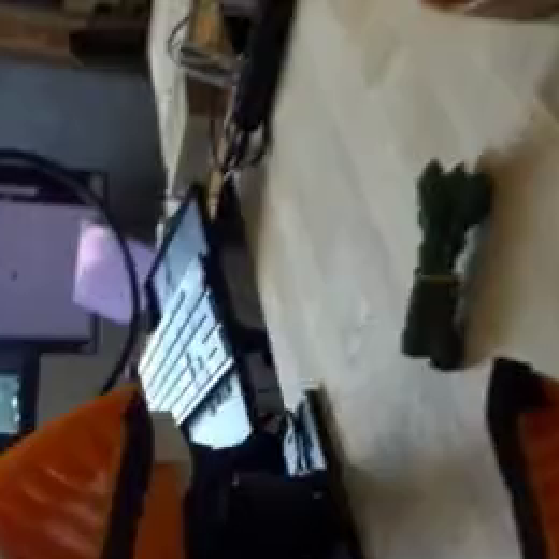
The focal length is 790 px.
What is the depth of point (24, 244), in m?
3.02
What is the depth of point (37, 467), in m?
0.15
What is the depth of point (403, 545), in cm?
45.3
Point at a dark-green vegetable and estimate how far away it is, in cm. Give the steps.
Position in the image: (441, 256)
Edge pixels: (435, 366), (457, 167)
Span in pixels = sqrt((457 - 435)^2 + (366 - 167)^2) = 200 px
Actual span: about 10.0 cm
Depth = focal length * actual span / span in pixels = 790 * 10.0 / 200 = 39.5 cm
